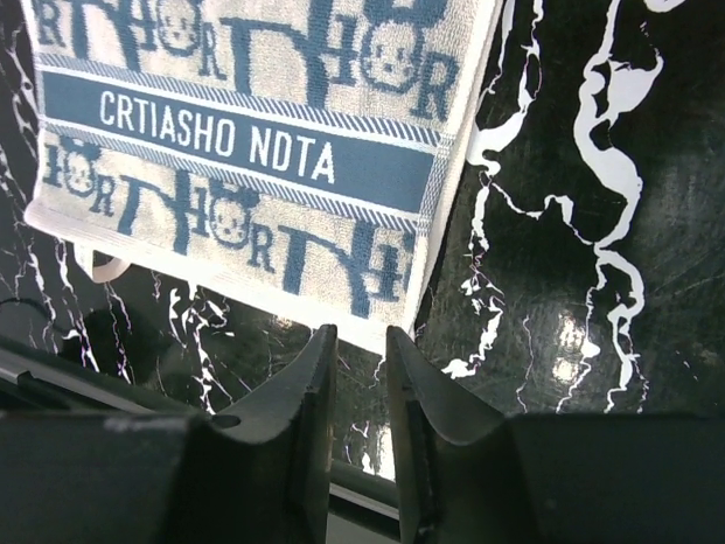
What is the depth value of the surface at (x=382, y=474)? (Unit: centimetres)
The depth is 25.0 centimetres.

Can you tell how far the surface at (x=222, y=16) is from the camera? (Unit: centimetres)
That's 20.8 centimetres.

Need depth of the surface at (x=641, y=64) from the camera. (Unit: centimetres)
Depth: 15.0 centimetres.

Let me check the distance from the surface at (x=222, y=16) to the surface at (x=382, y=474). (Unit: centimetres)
The distance is about 24.3 centimetres.

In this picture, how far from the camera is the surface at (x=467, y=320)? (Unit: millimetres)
The depth is 202 millimetres.

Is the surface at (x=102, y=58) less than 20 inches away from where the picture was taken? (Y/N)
Y

